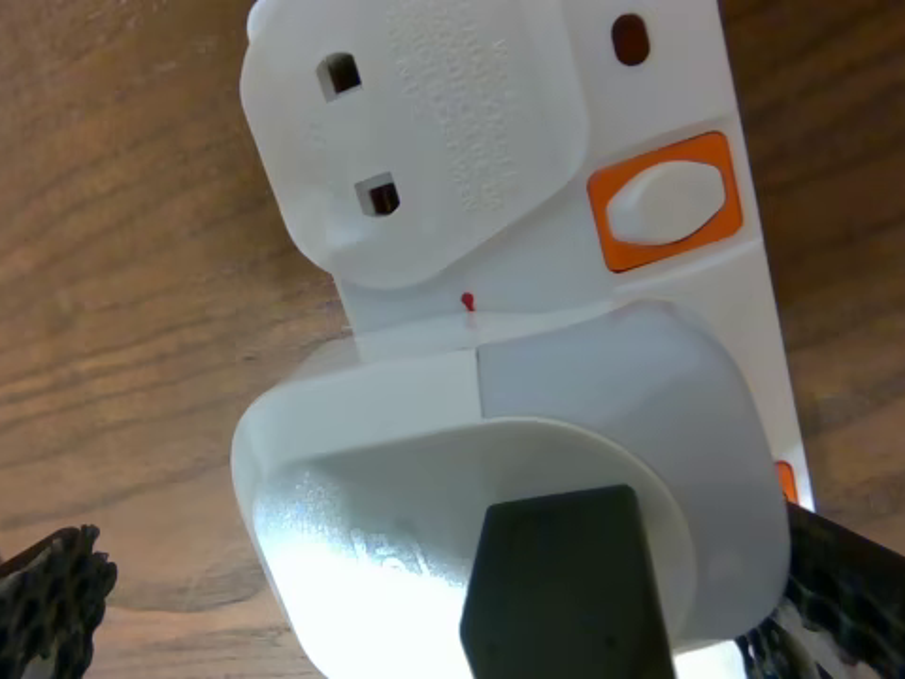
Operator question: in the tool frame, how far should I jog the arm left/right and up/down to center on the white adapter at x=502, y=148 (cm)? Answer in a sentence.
The alignment correction needed for the white adapter at x=502, y=148 in the gripper frame is 1.8 cm right and 5.9 cm up.
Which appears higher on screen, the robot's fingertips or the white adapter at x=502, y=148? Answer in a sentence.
In the image, the white adapter at x=502, y=148 appears higher than the robot's fingertips.
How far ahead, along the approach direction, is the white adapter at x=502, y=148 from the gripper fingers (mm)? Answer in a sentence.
Projected onto the approach axis, the distance from the fingertips to the white adapter at x=502, y=148 comes to 20 mm.
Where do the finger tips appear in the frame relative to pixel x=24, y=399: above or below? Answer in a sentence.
The finger tips appear below pixel x=24, y=399 in the frame.
